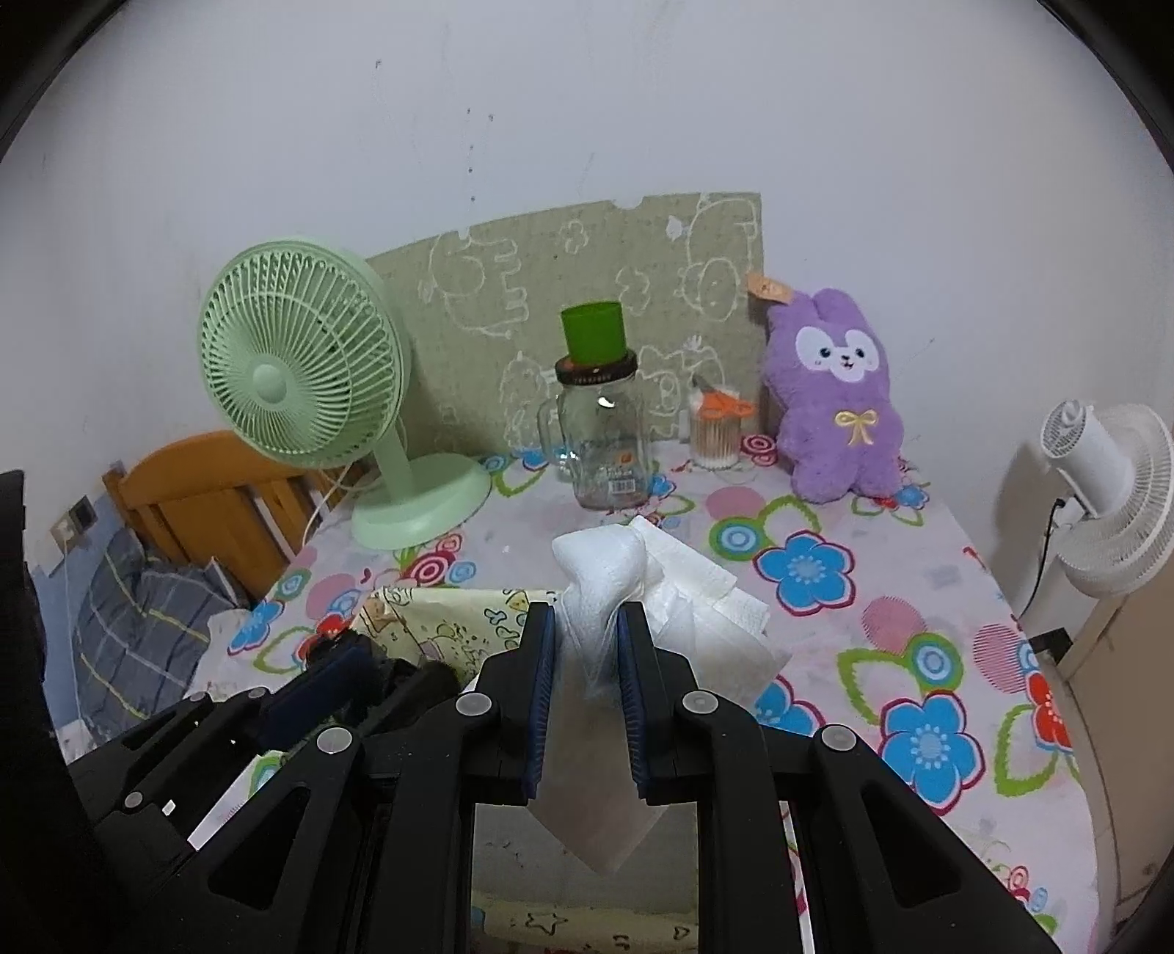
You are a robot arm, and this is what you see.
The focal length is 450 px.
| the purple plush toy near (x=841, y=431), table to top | 15.6 cm. |
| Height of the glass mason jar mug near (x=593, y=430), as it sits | 13.2 cm. |
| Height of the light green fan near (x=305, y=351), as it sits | 30.0 cm. |
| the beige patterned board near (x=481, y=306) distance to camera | 46.8 cm. |
